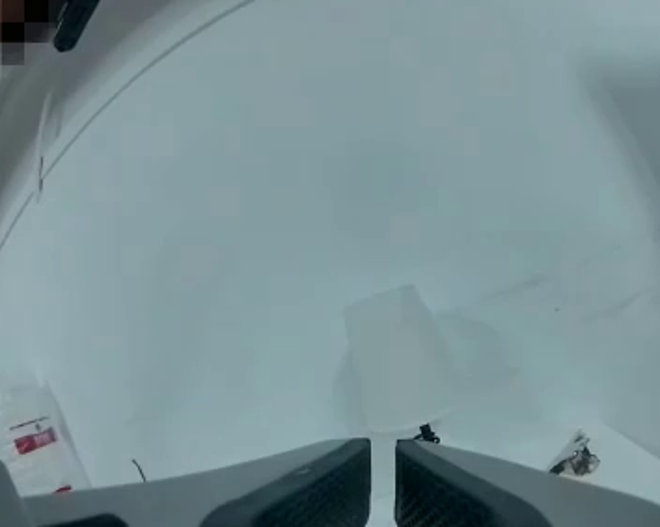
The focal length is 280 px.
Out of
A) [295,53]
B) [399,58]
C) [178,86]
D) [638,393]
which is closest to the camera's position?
[638,393]

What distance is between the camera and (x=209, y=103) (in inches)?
29.47

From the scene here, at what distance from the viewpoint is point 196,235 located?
67.3 cm

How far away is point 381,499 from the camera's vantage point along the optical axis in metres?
0.42

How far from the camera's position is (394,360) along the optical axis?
0.33 metres

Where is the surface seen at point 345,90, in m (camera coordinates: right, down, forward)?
(0.024, -0.404, 0.619)

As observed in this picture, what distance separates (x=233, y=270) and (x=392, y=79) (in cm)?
55.6

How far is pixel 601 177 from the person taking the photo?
0.41 metres

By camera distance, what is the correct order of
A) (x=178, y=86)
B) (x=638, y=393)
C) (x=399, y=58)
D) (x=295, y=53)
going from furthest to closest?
(x=178, y=86)
(x=295, y=53)
(x=399, y=58)
(x=638, y=393)

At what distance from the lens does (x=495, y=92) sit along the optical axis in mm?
513

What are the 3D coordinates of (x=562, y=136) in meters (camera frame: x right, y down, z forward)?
(0.469, -0.290, 0.452)

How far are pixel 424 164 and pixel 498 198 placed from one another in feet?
0.53

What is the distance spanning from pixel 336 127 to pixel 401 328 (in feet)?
1.55

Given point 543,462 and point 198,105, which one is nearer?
point 543,462

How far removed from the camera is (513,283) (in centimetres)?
44.0

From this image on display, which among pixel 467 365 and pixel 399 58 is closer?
pixel 467 365

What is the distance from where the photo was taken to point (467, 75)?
53.9 centimetres

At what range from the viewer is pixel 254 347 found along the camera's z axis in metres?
0.58

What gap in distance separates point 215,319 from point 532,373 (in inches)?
26.09

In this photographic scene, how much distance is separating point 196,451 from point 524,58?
48.50 inches

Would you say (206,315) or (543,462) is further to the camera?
(206,315)

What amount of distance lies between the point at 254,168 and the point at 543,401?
2.557 feet

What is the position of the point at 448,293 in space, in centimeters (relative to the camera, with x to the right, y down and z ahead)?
(21.3, 5.1, 47.5)
